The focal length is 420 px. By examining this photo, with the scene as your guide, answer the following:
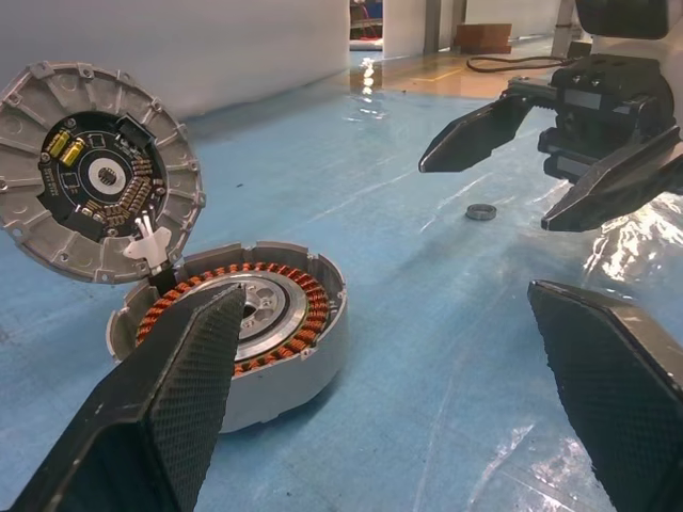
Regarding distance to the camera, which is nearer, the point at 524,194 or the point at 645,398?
the point at 645,398

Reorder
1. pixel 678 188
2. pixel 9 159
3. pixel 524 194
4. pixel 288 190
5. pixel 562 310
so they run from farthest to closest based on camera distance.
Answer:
pixel 288 190 > pixel 524 194 > pixel 678 188 > pixel 9 159 > pixel 562 310

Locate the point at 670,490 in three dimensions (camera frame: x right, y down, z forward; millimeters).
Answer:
(48, 34, 61)

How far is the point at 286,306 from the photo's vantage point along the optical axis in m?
0.18

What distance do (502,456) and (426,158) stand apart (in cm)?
13.9

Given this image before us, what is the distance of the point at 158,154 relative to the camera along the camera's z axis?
0.654 ft

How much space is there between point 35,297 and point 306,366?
0.20 metres

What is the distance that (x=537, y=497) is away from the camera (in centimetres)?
13.0

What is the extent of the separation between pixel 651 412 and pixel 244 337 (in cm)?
13.1

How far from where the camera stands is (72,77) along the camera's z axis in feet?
0.56

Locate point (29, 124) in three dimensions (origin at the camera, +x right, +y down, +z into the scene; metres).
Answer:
(-0.125, -0.054, 0.166)

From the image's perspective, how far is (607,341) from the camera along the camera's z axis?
0.236 feet

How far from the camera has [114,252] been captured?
0.19 metres

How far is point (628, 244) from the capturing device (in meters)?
0.25

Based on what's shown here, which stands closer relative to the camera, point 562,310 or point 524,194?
point 562,310

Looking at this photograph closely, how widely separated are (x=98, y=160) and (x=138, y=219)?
3.1 cm

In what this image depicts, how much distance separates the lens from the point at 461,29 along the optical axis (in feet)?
3.35

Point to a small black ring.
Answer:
(480, 212)
